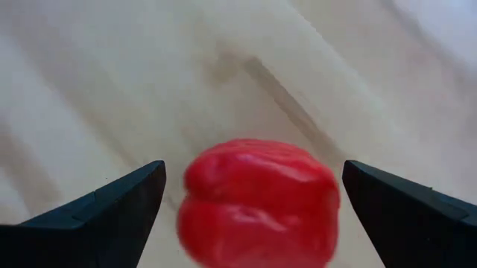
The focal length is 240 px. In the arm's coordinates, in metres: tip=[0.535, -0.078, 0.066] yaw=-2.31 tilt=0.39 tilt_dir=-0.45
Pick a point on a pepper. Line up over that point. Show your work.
Pepper: pixel (256, 205)
Spot straight below the gripper: (261, 169)
Error right in the image ~ -0.003 m
Error up in the image ~ -0.019 m
Image right, in the arm's axes = (cos(yaw), sin(yaw)) = (cos(-2.31), sin(-2.31)) = (-0.674, -0.739)
Image up, in the arm's axes = (-sin(yaw), cos(yaw)) = (0.739, -0.674)
Move = error right * image right + error up * image up = -0.003 * (-0.674, -0.739) + (-0.019) * (0.739, -0.674) = (-0.012, 0.015) m
New position = tip + move = (0.535, -0.078) + (-0.012, 0.015) = (0.523, -0.063) m
Length of the move = sqrt((-0.012)**2 + 0.015**2) = 0.019 m
Lined up before moving (within 0.02 m)? 0.019 < 0.02, so yes
